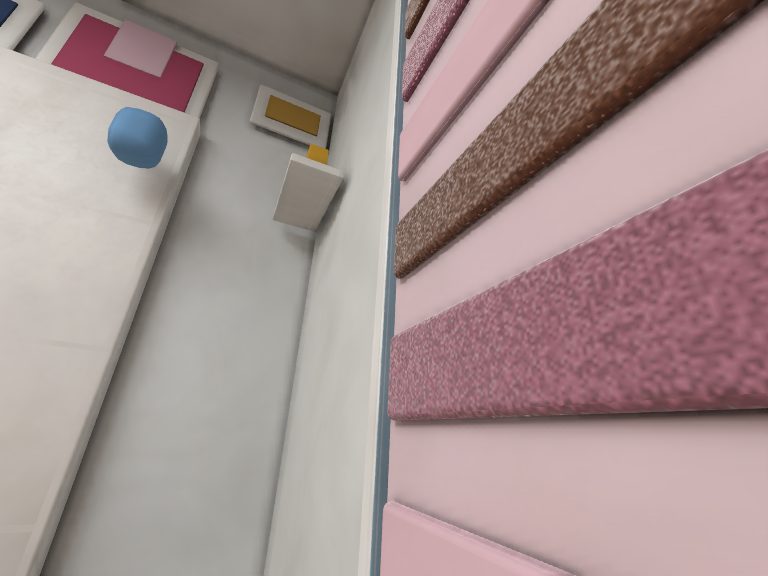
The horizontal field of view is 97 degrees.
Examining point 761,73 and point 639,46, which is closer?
point 761,73

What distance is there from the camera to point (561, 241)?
21.1cm

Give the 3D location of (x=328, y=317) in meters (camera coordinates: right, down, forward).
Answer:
(-0.149, 0.079, 0.915)

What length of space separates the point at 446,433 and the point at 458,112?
1.060 feet

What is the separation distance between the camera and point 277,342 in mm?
1188

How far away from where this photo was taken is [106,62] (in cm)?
122.6

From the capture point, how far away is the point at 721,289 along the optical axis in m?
0.126

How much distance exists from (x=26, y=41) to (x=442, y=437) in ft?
6.041

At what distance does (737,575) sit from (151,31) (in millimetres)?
1956

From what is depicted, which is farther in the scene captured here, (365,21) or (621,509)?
(365,21)

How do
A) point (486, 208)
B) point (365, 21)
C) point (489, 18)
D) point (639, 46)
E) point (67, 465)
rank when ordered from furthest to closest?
point (365, 21)
point (67, 465)
point (489, 18)
point (486, 208)
point (639, 46)

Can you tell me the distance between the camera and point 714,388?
122 millimetres

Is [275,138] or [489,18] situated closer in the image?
[489,18]

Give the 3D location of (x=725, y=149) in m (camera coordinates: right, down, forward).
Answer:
(0.145, -0.059, 0.144)

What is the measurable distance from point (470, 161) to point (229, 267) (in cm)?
109.7

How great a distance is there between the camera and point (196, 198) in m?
1.240

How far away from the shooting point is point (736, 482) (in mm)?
120

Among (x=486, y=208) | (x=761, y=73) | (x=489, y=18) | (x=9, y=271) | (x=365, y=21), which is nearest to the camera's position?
(x=761, y=73)

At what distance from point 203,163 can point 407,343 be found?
4.287 ft

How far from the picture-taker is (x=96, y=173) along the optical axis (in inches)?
41.38

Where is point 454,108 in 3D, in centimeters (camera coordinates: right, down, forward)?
(7.6, -19.3, 36.6)

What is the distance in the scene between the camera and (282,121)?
1475mm

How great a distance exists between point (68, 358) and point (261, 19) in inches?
57.12
